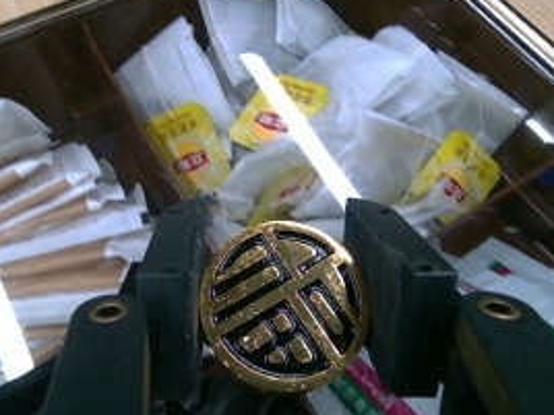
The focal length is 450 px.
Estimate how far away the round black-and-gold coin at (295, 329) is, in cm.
8.2
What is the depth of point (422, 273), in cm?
6.9
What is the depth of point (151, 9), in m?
0.168
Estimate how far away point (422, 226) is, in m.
0.130
